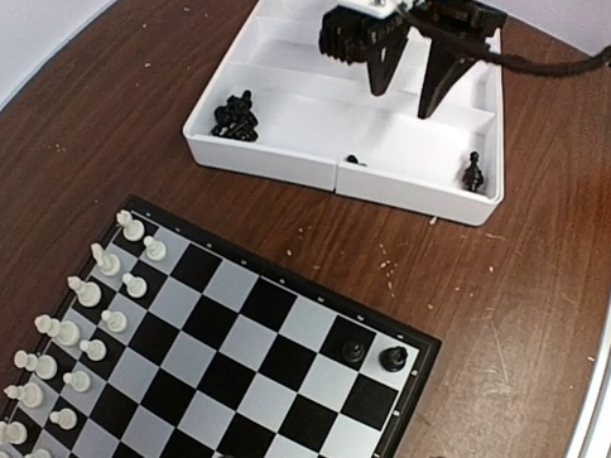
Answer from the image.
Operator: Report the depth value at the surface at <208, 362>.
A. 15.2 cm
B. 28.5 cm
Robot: B.
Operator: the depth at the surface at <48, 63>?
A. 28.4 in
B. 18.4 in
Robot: B.
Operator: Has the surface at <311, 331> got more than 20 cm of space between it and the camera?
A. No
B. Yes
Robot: B.
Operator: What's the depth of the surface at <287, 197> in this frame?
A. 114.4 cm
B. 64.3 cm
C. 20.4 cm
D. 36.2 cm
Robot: D.
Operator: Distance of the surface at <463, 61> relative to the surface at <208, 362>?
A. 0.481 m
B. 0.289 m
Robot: B.
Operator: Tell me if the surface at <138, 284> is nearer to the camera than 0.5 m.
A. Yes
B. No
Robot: A.
